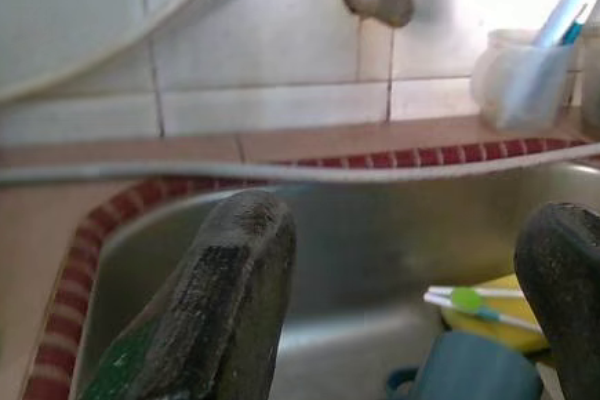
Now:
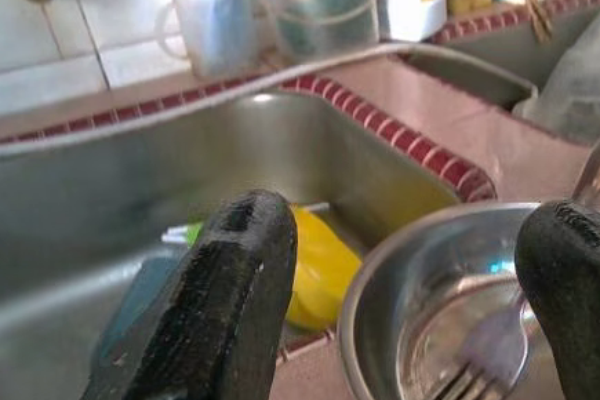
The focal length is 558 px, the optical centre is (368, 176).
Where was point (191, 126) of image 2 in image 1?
[488, 183]
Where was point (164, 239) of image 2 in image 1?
[427, 298]
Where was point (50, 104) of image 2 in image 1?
[333, 126]
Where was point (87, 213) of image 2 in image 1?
[360, 254]
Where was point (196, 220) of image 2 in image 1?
[453, 281]
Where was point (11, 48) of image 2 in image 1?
[317, 63]
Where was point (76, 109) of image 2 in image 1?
[367, 139]
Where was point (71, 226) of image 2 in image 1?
[340, 265]
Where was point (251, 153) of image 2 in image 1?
hidden
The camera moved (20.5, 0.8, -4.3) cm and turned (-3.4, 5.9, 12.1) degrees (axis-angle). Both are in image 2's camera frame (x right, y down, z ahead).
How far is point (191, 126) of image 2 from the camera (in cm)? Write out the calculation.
In image 1: (488, 183)
Lens distortion: small
Without the rotation = (488, 183) rotated by (3.4, -5.9, -12.1) degrees = (425, 131)
Parallax in x = 425 - 191 = 234 px
Pixels from centre = 425 - 368 = 57 px
Depth = (focal length * move right - pixels from centre * move ahead) / parallax = (558 * 20.5 - 57 * (-4.3)) / 234 = (11439 - (-245.1)) / 234 = 11684.1 / 234 = 49.9 cm
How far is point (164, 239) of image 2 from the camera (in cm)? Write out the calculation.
In image 1: (427, 298)
Lens distortion: small
Without the rotation = (427, 298) rotated by (3.4, -5.9, -12.1) degrees = (390, 254)
Parallax in x = 390 - 164 = 226 px
Pixels from centre = 390 - 368 = 22 px
Depth = (focal length * move right - pixels from centre * move ahead) / parallax = (558 * 20.5 - 22 * (-4.3)) / 226 = (11439 - (-94.6)) / 226 = 11533.6 / 226 = 51.0 cm
